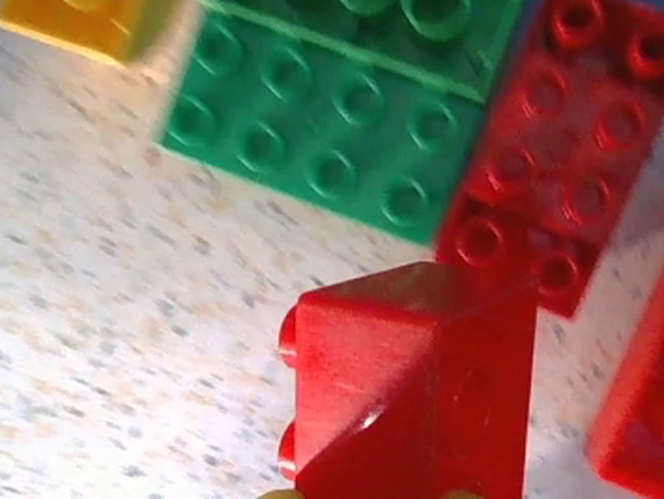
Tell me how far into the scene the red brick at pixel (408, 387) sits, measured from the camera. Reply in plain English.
Depth: 8.4 centimetres.

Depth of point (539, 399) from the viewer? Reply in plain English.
Its depth is about 16.6 centimetres.

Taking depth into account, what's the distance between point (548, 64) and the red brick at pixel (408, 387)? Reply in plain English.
It's about 8.7 centimetres.

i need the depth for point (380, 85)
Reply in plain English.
15.0 centimetres, roughly.

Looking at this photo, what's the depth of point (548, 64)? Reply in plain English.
About 14.4 centimetres from the camera.

